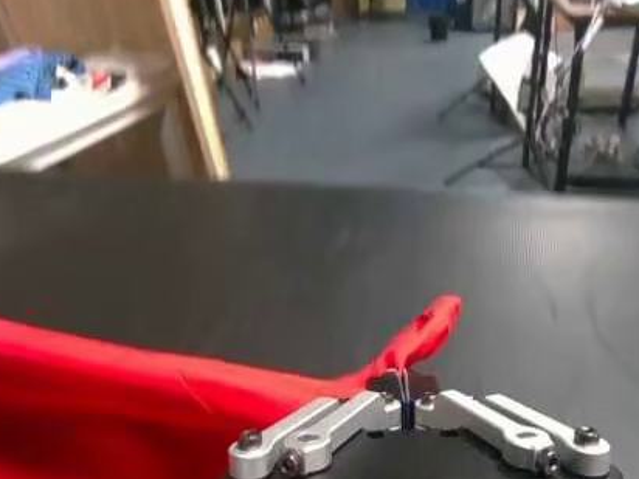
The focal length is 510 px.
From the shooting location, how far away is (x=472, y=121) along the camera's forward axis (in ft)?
10.182

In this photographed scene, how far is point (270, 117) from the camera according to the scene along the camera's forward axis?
3.611 m

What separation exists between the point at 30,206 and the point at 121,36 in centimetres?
100.5

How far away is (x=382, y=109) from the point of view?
3.506 m

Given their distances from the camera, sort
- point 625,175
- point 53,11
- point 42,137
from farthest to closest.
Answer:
1. point 625,175
2. point 53,11
3. point 42,137

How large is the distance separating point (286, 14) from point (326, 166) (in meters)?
3.721

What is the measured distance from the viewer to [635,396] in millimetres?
278

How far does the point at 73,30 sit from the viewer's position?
145.8 centimetres

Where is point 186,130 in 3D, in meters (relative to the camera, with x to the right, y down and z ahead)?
(-0.311, -0.257, 1.271)

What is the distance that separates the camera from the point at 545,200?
48.8cm

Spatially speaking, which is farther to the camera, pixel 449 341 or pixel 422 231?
pixel 422 231

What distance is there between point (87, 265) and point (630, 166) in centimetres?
250.5

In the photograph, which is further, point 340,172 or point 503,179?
point 340,172

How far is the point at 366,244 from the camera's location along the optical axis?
46.1 cm

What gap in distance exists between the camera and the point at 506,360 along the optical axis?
12.48 inches

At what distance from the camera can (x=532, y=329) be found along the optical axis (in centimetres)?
33.7

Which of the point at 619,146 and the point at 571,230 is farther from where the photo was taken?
the point at 619,146

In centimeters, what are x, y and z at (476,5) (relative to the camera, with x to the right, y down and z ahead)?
(174.3, -257.8, 554.6)

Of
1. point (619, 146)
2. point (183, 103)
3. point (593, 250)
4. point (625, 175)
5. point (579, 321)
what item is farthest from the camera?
point (619, 146)

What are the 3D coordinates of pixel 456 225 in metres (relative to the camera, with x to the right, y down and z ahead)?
(0.129, -0.013, 0.468)

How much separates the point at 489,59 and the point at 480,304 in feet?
9.243

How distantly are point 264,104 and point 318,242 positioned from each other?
3.574 m

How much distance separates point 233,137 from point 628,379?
10.438 ft
